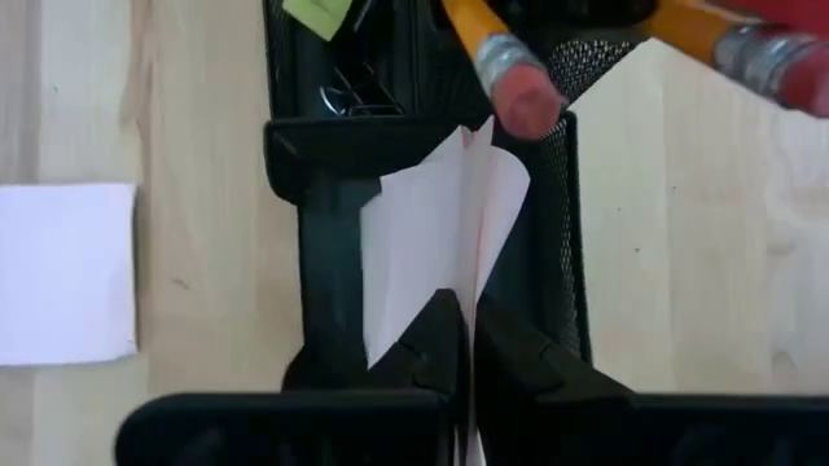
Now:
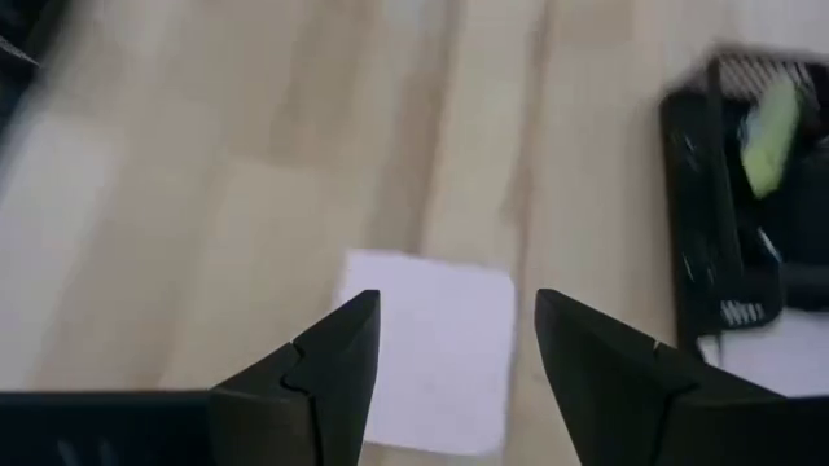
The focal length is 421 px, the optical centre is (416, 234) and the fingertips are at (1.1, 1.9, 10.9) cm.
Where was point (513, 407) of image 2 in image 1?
[141, 310]
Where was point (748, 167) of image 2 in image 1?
[294, 13]
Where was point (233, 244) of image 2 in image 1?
out of view
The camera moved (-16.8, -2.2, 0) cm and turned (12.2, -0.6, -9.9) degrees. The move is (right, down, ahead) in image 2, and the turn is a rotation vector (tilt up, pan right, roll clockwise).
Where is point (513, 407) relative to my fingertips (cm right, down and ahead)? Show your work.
Same point in image 1: (141, 310)
Lens distortion: small
Without the rotation = (141, 310) rotated by (-12.2, 0.6, 9.9) degrees = (116, 354)
Disparity in x = 116 - 513 = -397 px
Pixels from centre = 116 - 416 = -300 px
Depth = (focal length * move right - pixels from centre * move ahead) / disparity = (421 * (-16.8) - (-300) * 0) / (-397) = (-7072.8 - 0) / (-397) = -7072.8 / (-397) = 17.8 cm
Right of the camera = (x - centre x) * depth / focal length = (513 - 416) * 17.8 / 421 = 4.1 cm
Down from the camera = (y - centre y) * depth / focal length = (407 - 234) * 17.8 / 421 = 7.3 cm
Offset = (right, down, depth) - fingertips = (4.1, 7.3, 17.8) - (1.1, 1.9, 10.9) = (3.0, 5.4, 6.9) cm
If I closed now, would that point be between the fingertips? no
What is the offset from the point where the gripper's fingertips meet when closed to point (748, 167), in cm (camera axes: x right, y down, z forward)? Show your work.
Same point in image 1: (294, 13)
Lens distortion: small
Without the rotation = (294, 13) rotated by (-12.2, 0.6, 9.9) degrees = (338, 102)
Disparity in x = 338 - 748 = -410 px
Pixels from centre = 338 - 416 = -78 px
Depth = (focal length * move right - pixels from centre * move ahead) / disparity = (421 * (-16.8) - (-78) * 0) / (-410) = (-7072.8 - 0) / (-410) = -7072.8 / (-410) = 17.3 cm
Right of the camera ~ 13.8 cm
Down from the camera ~ -2.8 cm
Offset = (right, down, depth) - fingertips = (13.8, -2.8, 17.3) - (1.1, 1.9, 10.9) = (12.7, -4.7, 6.4) cm
If I closed now, would that point be between the fingertips? no
